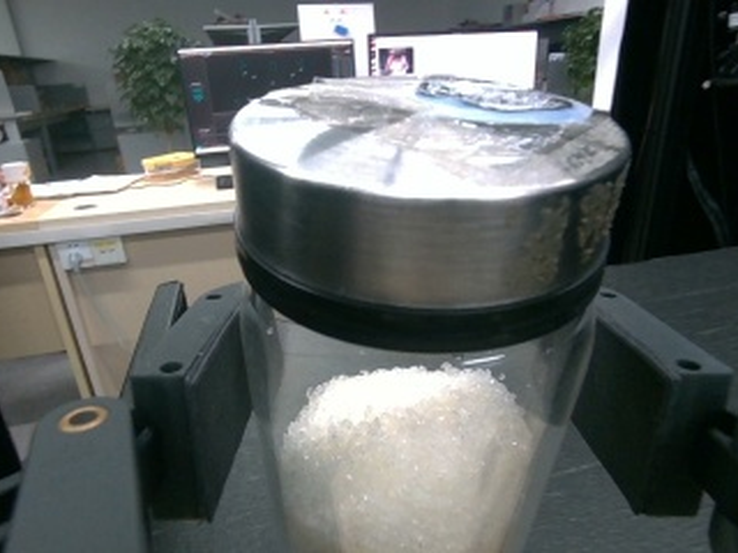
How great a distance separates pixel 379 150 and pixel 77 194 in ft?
5.949

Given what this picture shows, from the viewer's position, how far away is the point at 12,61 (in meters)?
3.641

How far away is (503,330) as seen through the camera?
0.214ft

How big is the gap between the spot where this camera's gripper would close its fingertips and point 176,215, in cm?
140.5

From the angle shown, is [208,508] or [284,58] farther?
[284,58]

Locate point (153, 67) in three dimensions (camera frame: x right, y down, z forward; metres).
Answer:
(-1.269, -1.229, 2.927)

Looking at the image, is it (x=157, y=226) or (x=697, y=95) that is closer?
(x=697, y=95)

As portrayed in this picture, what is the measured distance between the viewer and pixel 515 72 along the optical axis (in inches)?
73.46

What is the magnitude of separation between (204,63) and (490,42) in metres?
1.023

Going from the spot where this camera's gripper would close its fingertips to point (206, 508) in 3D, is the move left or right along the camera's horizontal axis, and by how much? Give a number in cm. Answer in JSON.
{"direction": "left", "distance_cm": 3.5}

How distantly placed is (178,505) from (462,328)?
53 millimetres

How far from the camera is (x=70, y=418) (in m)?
0.068

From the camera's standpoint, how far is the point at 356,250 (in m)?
0.061

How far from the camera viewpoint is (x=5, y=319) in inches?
55.04

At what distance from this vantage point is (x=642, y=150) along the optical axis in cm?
121.3

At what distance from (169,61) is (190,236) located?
201.4 centimetres

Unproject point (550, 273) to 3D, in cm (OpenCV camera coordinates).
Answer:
(2.3, 0.0, 6.4)

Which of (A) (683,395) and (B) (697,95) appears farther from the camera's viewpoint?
(B) (697,95)

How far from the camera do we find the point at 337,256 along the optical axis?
0.204 ft

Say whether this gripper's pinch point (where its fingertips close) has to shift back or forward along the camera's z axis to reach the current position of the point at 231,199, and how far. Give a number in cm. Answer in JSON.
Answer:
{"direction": "forward", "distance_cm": 134.3}

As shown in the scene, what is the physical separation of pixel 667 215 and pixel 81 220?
1516 mm

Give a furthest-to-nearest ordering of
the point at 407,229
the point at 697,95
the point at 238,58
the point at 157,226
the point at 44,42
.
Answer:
1. the point at 44,42
2. the point at 238,58
3. the point at 157,226
4. the point at 697,95
5. the point at 407,229

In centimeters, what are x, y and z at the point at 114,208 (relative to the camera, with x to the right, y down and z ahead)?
(-72.6, -19.4, 141.9)

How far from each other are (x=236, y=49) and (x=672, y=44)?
51.90 inches

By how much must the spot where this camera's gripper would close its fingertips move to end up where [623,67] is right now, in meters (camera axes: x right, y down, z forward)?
(0.596, -0.504, 1.073)

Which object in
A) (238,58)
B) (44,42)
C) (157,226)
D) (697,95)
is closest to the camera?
(697,95)

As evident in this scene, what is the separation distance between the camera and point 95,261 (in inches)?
55.56
